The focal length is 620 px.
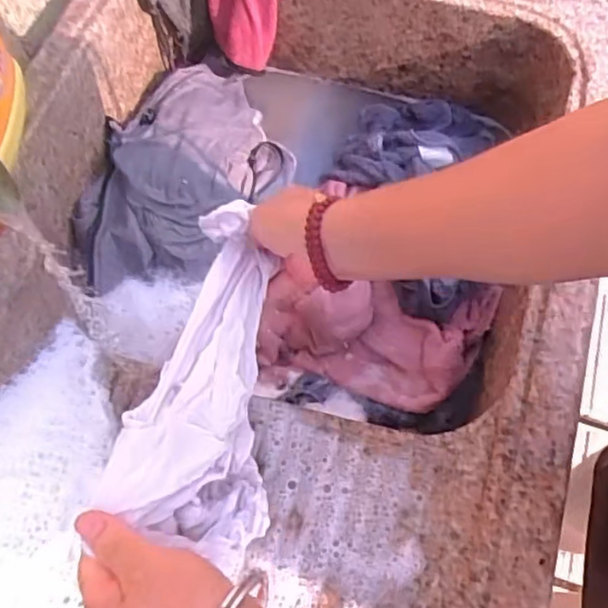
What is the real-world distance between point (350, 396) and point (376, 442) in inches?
4.51

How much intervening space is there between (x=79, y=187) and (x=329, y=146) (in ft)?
0.907

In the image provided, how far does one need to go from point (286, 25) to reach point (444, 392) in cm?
43.3

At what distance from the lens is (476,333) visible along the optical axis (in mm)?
604

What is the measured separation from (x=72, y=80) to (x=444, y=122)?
1.322 feet

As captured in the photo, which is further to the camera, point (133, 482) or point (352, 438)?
point (352, 438)

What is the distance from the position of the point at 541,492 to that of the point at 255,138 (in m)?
0.472

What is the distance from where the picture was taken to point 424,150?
63.4 centimetres

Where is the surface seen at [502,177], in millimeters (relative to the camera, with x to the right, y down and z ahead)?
(119, -76, 371)

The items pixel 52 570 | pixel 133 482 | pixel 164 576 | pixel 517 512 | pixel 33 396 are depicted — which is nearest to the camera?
pixel 164 576

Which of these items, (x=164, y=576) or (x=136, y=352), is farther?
(x=136, y=352)

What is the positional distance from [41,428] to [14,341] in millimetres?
74

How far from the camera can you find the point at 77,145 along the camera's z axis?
2.015 ft

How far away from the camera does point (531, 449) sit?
43.7cm

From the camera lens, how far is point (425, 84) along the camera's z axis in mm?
711

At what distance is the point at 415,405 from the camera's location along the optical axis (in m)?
0.572

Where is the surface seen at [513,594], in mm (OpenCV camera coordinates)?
(134, 187, 399)

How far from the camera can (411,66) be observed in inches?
27.30

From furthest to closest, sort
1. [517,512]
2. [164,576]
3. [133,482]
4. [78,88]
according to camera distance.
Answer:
[78,88] > [517,512] > [133,482] > [164,576]

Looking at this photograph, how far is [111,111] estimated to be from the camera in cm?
65.2

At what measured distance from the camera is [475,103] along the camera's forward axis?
0.721m

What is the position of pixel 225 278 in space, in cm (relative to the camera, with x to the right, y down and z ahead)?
(-6.0, -1.9, 47.0)

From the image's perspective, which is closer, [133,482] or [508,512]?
[133,482]
